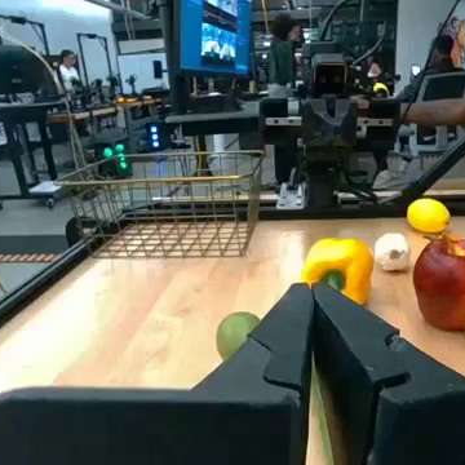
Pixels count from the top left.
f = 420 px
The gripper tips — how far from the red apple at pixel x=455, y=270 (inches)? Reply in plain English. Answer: The fingertips are 12 inches from the red apple at pixel x=455, y=270.
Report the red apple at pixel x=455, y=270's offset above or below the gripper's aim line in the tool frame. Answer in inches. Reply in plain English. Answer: The gripper's vertical error to the red apple at pixel x=455, y=270, expressed in its own frame, is 4 inches down.
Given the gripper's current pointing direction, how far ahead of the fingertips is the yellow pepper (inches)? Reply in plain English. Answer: Close to 12 inches.
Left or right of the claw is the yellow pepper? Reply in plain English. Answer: Right, no doubt.
